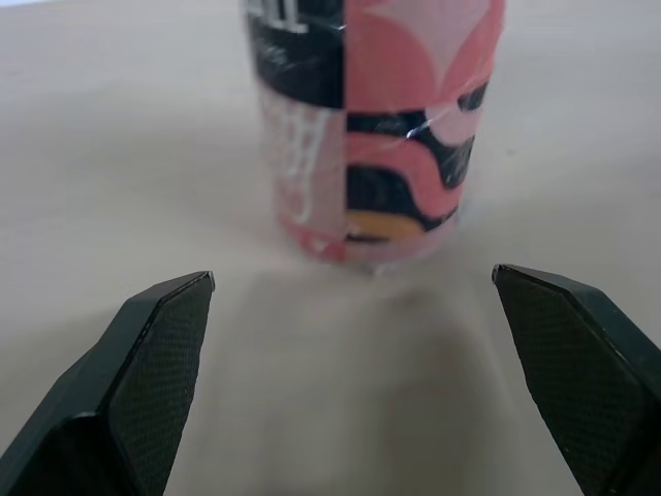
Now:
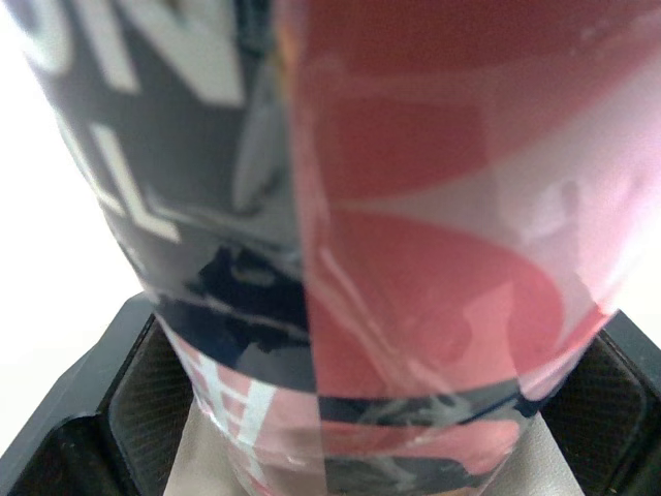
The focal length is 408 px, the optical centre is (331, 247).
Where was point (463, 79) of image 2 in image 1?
out of view
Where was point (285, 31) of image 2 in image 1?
out of view
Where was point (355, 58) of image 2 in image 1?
out of view
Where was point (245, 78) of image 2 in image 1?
out of view
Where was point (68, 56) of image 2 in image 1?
out of view
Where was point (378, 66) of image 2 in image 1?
out of view
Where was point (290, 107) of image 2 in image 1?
out of view
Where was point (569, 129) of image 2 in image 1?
out of view
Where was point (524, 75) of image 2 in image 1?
out of view
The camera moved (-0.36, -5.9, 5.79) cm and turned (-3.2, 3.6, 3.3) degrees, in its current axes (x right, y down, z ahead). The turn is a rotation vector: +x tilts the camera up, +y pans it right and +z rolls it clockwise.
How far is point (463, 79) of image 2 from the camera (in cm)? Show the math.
Match in image 1: out of view, so can't triangulate
Estimated depth ≈ 3.5 cm
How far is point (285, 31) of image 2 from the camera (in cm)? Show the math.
Match in image 1: out of view, so can't triangulate
Estimated depth ≈ 3.3 cm
